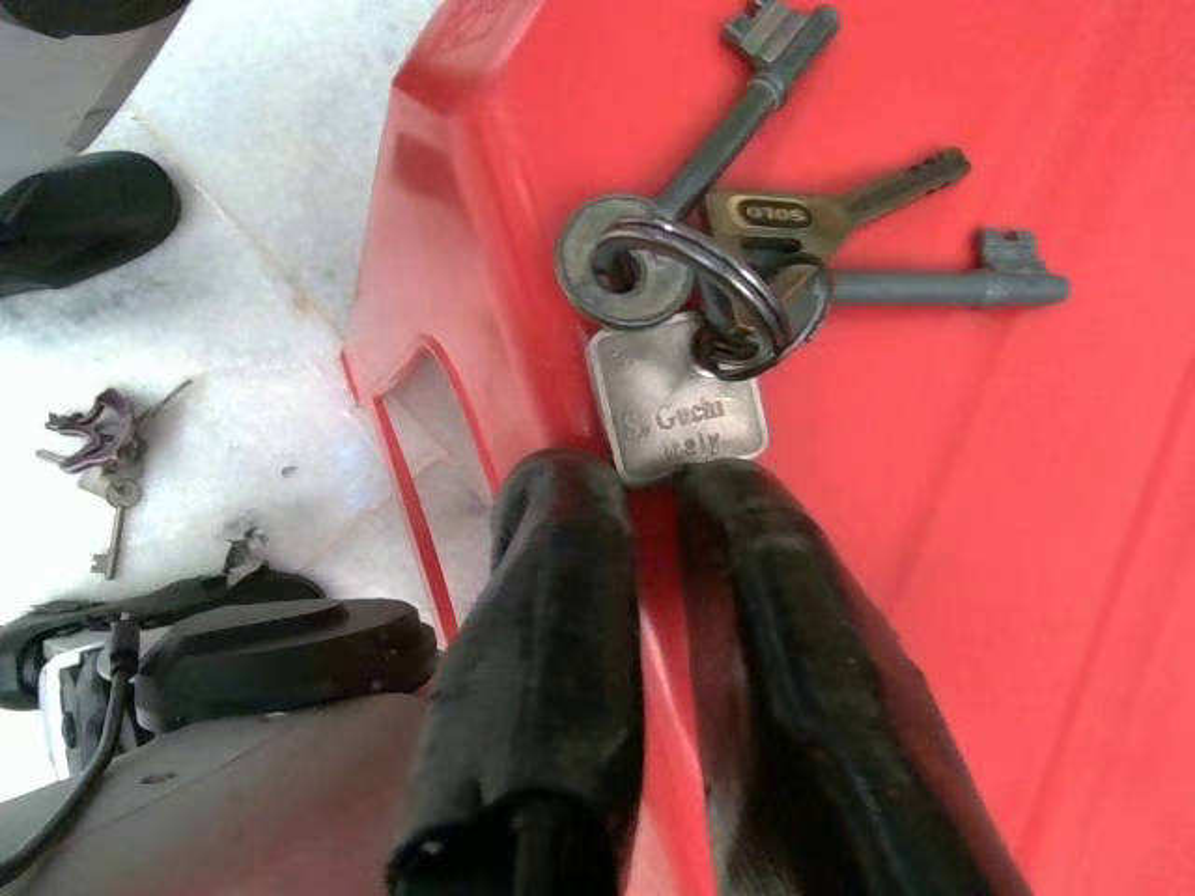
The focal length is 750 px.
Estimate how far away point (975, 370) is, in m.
0.13
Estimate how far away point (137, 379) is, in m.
0.52
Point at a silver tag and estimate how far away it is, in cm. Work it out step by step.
Pixel: (669, 415)
Edge pixels: (602, 412), (725, 382)
Span in pixels = √((725 - 602)² + (412 - 382)²) = 127 px
Real span ≈ 1.8 cm
Depth = focal length × real span / span in pixels = 750 × 1.8 / 127 = 10.6 cm
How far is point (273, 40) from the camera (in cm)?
55.0
